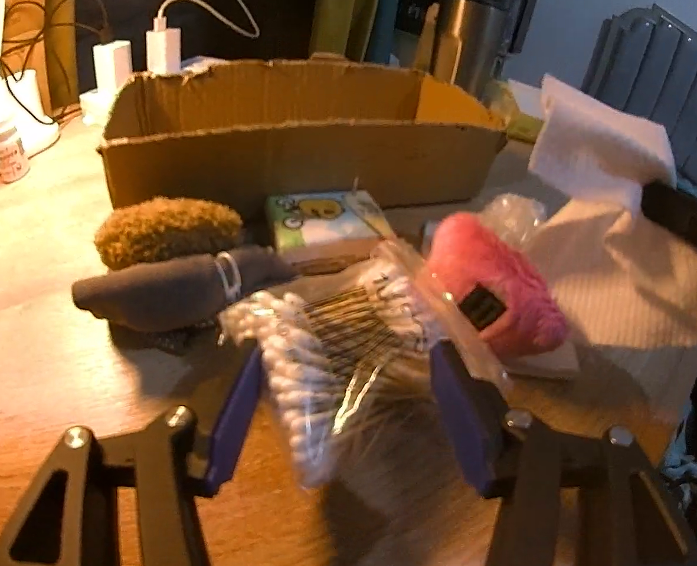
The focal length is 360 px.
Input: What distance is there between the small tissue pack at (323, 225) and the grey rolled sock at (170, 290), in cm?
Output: about 8.7cm
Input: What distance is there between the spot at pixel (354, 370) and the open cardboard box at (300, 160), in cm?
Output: about 12.0cm
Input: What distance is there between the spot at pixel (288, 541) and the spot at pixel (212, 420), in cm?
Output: about 6.9cm
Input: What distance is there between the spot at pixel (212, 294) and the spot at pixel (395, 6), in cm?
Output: about 113.7cm
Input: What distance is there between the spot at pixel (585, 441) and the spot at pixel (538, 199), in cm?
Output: about 28.3cm
